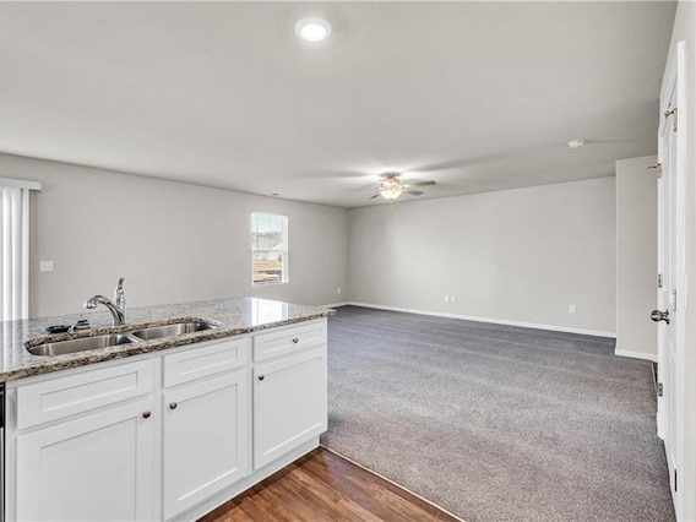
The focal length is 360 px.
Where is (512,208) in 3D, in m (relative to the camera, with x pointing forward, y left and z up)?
(6.36, -2.86, 0.91)

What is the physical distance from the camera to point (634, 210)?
14.2 feet

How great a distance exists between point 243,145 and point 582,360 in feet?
15.2

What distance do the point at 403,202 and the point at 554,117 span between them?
15.4 ft

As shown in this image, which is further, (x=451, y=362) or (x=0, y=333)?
(x=451, y=362)

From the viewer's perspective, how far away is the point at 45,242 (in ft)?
13.6

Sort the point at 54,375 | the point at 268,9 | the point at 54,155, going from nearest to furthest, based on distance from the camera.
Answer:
1. the point at 54,375
2. the point at 268,9
3. the point at 54,155

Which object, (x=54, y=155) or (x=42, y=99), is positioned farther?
(x=54, y=155)

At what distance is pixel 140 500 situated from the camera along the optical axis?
1489 millimetres

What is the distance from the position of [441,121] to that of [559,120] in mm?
1005

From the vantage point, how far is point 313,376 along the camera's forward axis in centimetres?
231

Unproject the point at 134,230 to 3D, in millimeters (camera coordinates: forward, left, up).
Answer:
(4970, 3079, 432)

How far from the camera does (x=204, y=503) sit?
175 cm

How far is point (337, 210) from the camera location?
848 cm

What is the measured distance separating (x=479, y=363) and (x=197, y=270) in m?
4.44

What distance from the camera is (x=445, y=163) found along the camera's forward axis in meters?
4.47

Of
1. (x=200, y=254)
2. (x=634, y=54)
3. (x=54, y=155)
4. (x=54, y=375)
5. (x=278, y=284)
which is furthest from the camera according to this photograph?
(x=278, y=284)

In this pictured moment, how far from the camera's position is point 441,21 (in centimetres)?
176

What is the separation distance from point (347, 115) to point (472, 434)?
2615mm

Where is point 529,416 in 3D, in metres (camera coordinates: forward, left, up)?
(2.92, -1.45, -1.24)

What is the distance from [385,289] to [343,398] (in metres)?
5.08

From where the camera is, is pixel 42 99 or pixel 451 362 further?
pixel 451 362

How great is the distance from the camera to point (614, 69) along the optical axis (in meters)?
2.29
